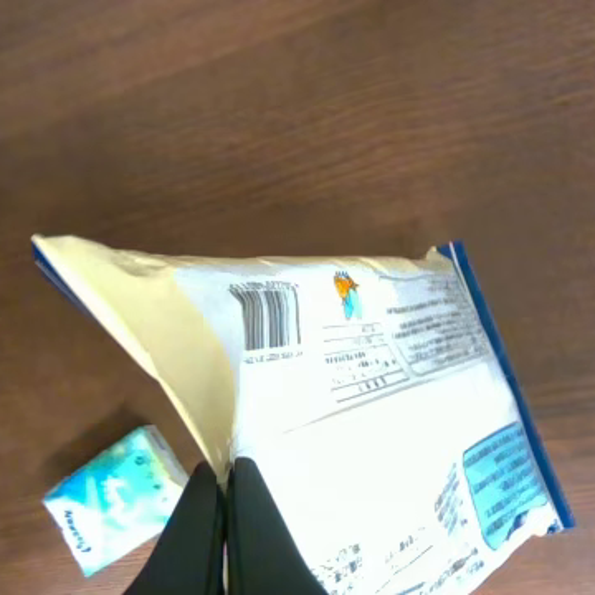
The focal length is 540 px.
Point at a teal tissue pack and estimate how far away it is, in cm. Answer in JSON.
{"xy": [109, 504], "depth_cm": 29.2}
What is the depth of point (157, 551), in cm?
6.4
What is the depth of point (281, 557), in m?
0.061
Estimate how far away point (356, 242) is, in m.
0.301
